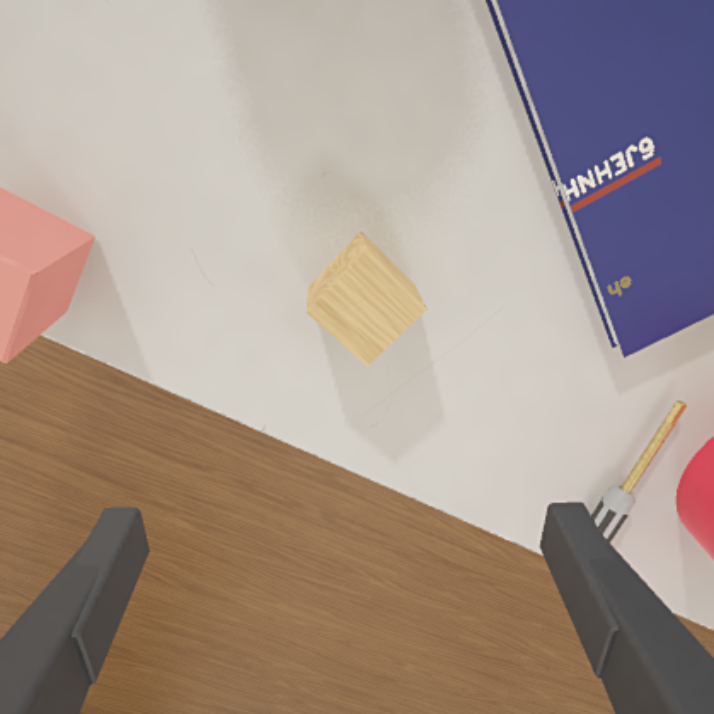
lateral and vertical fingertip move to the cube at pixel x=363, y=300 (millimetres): right by 7, then up by 29
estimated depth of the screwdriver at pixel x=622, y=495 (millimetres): 273
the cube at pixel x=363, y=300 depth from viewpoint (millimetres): 201
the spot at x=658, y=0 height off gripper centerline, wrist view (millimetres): up by 118
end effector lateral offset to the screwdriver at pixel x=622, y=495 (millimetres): right by 133
